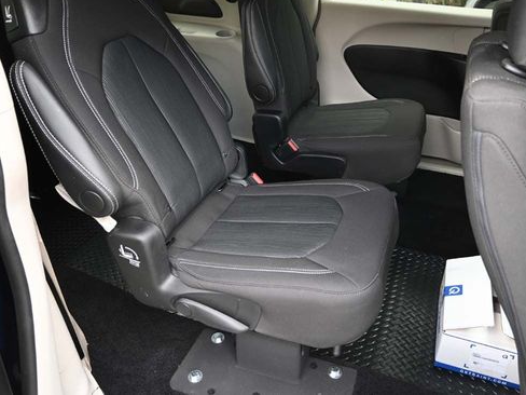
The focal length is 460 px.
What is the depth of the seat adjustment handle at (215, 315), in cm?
107.3
